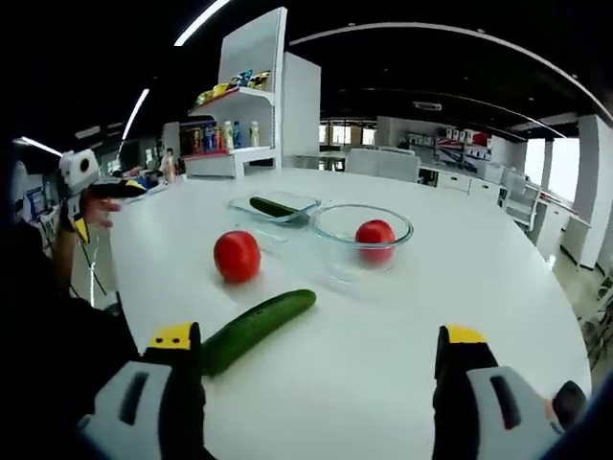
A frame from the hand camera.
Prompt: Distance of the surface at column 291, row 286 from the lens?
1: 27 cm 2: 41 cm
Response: 1

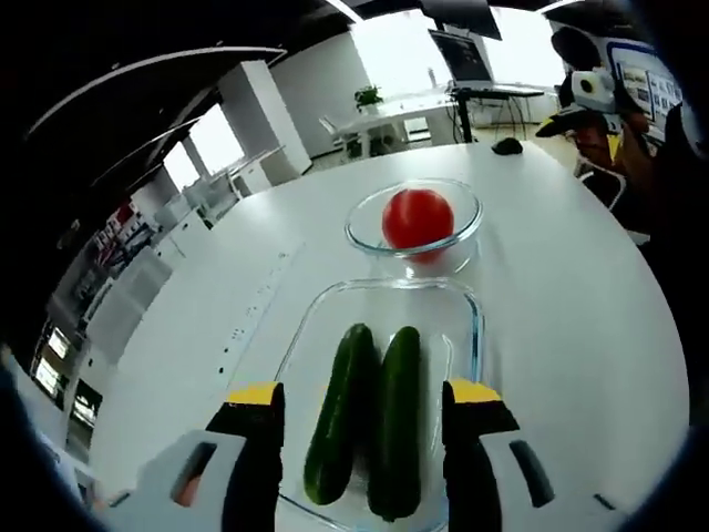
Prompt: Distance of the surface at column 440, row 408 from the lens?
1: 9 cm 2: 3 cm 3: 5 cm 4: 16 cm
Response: 4

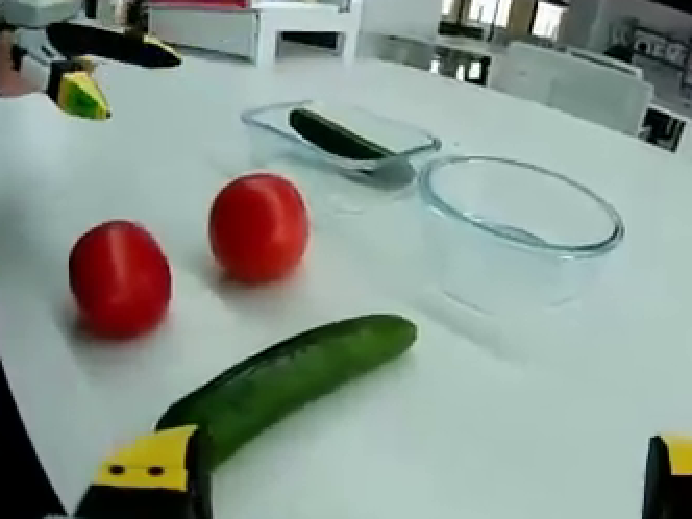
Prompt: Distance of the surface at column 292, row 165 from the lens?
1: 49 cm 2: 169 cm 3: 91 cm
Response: 1

